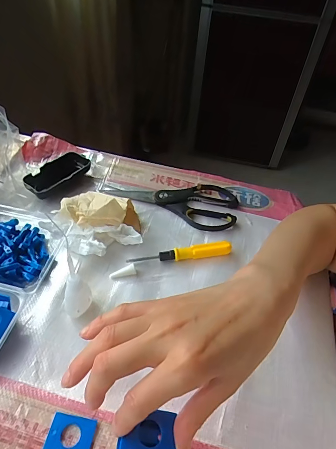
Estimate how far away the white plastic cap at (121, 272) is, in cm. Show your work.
Opposite edges: (109, 276), (135, 268)
True span parallel to the image plane ≈ 3.6 cm
Apparent span = sqrt((135 - 109)^2 + (276 - 268)^2) = 27 px
Focal length ≈ 310 px
Depth = focal length * true span / apparent span = 310 * 3.6 / 27 = 41.3 cm
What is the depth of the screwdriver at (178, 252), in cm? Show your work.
Opposite edges: (126, 262), (231, 247)
True span parallel to the image plane ≈ 14.7 cm
Apparent span = sqrt((231 - 126)^2 + (262 - 247)^2) = 106 px
Depth = focal length * true span / apparent span = 310 * 14.7 / 106 = 43.0 cm
